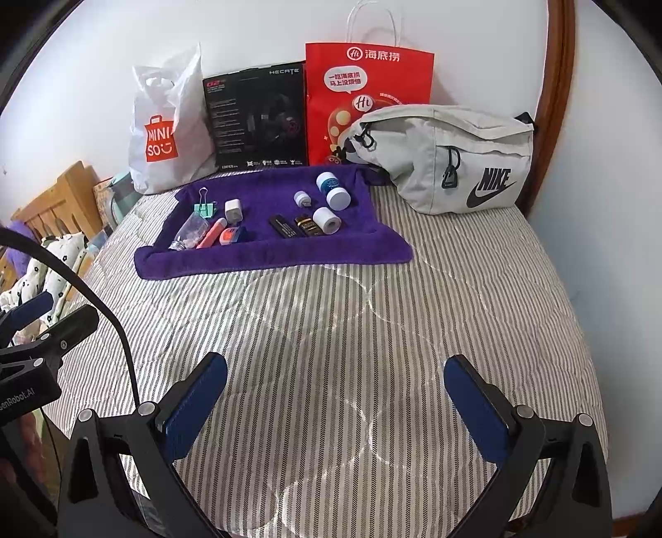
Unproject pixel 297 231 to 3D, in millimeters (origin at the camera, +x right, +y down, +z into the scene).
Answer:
(-54, -69, 348)

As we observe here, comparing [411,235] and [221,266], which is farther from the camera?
[411,235]

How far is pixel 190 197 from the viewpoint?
1.328 feet

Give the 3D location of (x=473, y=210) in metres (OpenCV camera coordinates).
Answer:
(0.243, -0.127, 0.393)

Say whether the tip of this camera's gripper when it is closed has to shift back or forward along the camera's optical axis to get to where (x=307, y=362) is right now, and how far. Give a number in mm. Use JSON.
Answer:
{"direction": "forward", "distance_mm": 116}

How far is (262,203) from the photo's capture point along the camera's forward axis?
0.41m

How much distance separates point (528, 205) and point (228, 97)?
78.4 cm

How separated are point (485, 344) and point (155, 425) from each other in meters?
0.30

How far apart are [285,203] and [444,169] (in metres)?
0.26

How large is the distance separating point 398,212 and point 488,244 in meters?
0.16

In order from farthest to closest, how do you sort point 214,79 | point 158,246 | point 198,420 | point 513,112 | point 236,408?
point 513,112 > point 214,79 > point 158,246 > point 236,408 > point 198,420

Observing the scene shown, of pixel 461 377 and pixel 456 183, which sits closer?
pixel 461 377

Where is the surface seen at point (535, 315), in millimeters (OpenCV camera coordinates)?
(280, 48, 276)

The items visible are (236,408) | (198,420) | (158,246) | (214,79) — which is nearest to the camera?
(198,420)

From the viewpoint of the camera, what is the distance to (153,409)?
6.1cm

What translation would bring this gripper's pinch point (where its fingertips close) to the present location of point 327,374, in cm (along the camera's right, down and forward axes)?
(-0.9, 5.4, 10.8)

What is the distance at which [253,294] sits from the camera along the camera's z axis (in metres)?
0.30

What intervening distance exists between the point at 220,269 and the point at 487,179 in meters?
0.44

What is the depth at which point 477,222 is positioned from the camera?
1.318ft

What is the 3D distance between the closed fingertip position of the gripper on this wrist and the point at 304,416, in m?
0.12

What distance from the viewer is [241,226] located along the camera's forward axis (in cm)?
34.4

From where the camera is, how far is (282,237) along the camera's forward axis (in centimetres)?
35.7

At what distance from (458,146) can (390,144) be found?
0.354 ft

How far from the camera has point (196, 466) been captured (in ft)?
0.55

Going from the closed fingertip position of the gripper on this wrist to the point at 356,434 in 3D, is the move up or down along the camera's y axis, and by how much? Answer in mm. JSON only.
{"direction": "down", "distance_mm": 101}

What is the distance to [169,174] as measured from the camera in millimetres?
438

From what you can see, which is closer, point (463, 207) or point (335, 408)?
point (335, 408)
